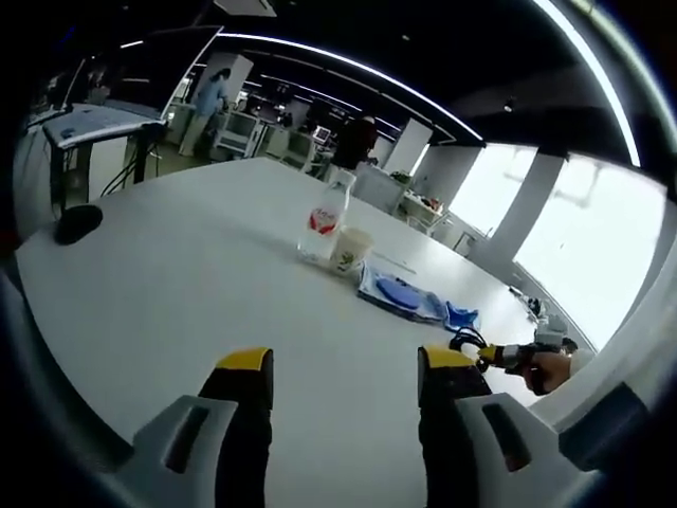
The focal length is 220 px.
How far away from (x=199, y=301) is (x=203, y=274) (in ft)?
0.16

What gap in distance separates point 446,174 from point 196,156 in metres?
5.49

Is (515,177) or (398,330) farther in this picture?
(515,177)

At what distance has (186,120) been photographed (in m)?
2.60

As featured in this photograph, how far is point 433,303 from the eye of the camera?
1.544 ft

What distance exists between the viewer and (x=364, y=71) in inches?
146.53

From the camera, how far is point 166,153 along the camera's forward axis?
2.38 metres

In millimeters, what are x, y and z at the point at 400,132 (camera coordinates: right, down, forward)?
(1447, -3172, 5255)

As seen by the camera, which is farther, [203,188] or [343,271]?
[203,188]

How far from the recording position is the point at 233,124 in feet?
7.49

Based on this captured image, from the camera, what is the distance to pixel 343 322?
31.9 cm

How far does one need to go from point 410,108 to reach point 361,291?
5849mm

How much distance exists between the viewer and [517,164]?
2712 millimetres

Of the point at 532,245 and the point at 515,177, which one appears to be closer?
the point at 532,245

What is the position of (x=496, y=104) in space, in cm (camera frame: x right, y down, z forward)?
(249.5, -244.3, 245.6)

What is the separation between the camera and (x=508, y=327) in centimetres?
62.9

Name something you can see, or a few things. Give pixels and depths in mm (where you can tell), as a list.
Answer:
- flat pack (460, 315): 472 mm
- cable (468, 340)
- red label (323, 217): 372 mm
- clear pouch (397, 294)
- black mouse (77, 222)
- paper cup (349, 250): 392 mm

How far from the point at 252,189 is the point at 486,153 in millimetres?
4860
